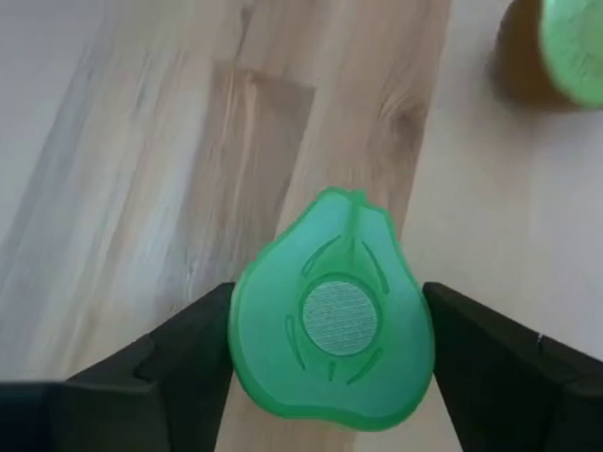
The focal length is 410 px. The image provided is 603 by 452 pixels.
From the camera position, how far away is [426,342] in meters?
0.091

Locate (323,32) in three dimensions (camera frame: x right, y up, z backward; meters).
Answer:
(0.008, 0.074, -0.156)

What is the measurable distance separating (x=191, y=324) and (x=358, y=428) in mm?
41

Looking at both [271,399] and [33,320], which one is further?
[33,320]

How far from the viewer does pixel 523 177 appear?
0.150m

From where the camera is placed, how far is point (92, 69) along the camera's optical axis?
146 millimetres

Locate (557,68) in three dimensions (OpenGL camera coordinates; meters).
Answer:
(0.079, 0.049, -0.125)

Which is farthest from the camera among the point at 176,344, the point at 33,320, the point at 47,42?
the point at 47,42

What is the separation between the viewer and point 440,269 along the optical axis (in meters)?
0.141

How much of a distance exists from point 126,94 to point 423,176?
0.111m

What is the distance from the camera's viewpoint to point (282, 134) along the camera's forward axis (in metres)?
0.146

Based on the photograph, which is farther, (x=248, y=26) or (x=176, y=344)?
(x=248, y=26)

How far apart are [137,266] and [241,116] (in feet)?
0.208

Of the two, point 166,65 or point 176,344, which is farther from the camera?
point 166,65

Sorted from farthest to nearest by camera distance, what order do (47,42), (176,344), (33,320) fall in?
1. (47,42)
2. (33,320)
3. (176,344)

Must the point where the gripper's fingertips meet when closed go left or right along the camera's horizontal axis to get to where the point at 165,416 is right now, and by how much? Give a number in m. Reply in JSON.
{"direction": "left", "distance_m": 0.029}

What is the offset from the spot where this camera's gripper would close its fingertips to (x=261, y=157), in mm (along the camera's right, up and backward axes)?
(-23, 44, -34)

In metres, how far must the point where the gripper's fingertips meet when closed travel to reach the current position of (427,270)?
0.046

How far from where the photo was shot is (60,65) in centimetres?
14.5

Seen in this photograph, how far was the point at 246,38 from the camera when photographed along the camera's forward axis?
0.153 m

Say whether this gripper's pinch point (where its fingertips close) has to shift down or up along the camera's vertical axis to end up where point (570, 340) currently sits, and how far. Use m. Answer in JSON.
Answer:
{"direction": "down", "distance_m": 0.020}

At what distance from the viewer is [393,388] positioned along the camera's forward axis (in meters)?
0.086

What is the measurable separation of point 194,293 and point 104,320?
0.095 feet

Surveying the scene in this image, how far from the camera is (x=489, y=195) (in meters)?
0.148

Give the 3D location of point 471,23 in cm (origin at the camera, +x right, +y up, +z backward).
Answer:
(6.8, 8.1, -16.3)

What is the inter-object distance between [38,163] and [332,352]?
11.9 centimetres

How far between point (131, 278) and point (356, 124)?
94 millimetres
